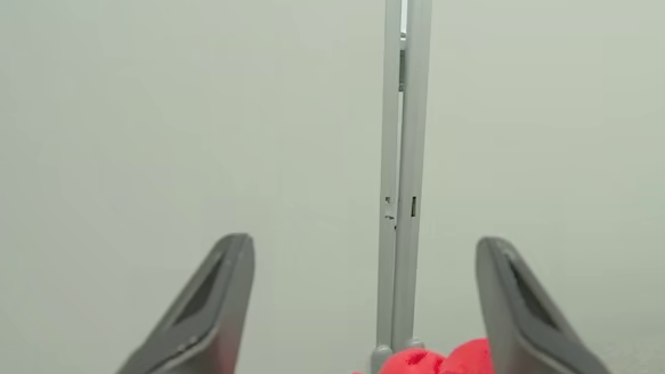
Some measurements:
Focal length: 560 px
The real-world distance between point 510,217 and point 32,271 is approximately 779 mm.
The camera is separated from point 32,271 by 697 mm.
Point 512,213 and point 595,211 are 223 mm apart.
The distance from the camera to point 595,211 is 1117 mm.
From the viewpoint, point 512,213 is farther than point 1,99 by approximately 364 mm.
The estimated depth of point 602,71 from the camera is 1067 mm.
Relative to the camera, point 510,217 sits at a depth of 1022 mm.
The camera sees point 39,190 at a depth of 689 mm.
